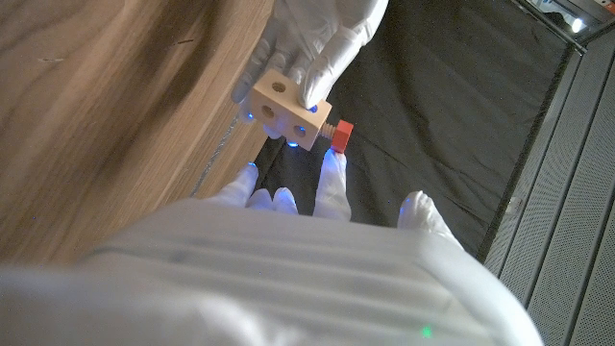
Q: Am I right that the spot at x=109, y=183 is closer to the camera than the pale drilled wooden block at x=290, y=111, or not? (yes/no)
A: no
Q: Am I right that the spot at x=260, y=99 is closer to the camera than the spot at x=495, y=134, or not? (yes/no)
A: yes
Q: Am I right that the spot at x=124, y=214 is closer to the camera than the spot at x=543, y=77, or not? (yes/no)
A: yes
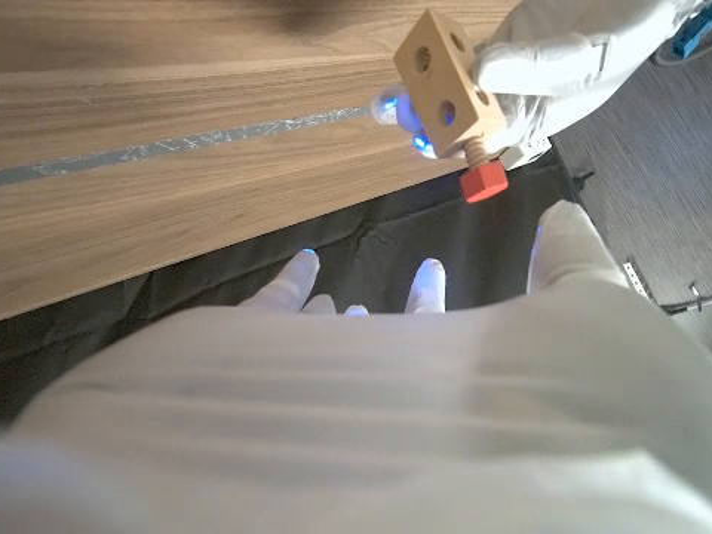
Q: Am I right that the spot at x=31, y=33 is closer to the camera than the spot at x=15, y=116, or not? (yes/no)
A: yes
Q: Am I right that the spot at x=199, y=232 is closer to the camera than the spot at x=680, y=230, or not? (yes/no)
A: yes
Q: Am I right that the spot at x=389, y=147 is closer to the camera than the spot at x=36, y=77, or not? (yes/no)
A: no
